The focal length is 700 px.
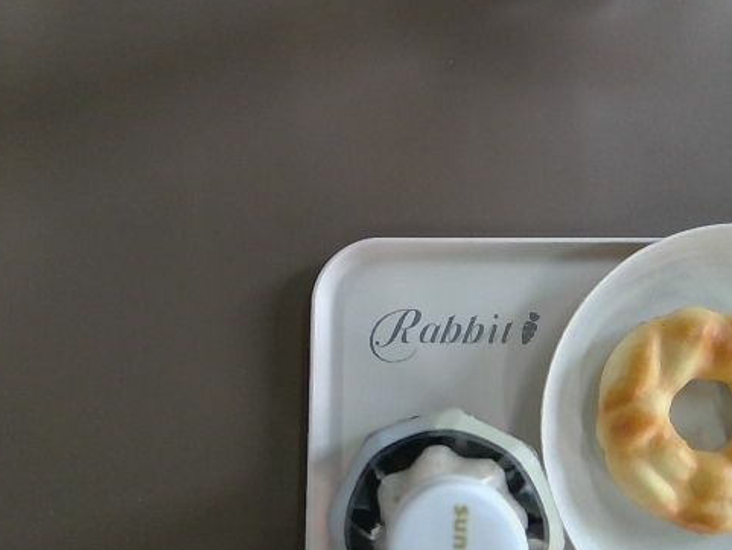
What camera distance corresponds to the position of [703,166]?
367 millimetres

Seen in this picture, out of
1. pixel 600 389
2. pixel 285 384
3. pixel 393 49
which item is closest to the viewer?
pixel 600 389

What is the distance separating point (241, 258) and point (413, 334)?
100 millimetres

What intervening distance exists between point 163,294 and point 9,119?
5.22 inches

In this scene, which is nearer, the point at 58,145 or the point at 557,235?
the point at 557,235

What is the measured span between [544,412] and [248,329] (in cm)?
15.5

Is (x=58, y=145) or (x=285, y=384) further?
(x=58, y=145)

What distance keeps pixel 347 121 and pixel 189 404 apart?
172mm

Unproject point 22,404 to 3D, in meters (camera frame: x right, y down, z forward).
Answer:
(-0.178, 0.067, 0.372)

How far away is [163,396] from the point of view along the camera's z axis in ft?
1.21

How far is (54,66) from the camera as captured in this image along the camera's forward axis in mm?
399

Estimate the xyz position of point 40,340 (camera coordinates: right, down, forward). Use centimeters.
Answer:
(-17.0, 3.4, 37.6)

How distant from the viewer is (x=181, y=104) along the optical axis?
0.39 meters

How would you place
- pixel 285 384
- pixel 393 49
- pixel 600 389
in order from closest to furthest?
pixel 600 389 < pixel 285 384 < pixel 393 49

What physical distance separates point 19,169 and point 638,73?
341 millimetres

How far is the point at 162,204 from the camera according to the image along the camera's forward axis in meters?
0.38

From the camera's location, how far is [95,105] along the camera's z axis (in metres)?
0.39

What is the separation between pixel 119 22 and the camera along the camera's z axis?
15.80 inches

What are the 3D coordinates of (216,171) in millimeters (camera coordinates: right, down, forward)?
(-80, -56, 385)

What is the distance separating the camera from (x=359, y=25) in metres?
0.39

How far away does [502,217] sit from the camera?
0.37 meters

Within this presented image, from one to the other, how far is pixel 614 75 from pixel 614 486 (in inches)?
8.52

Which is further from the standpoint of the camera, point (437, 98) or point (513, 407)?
point (437, 98)
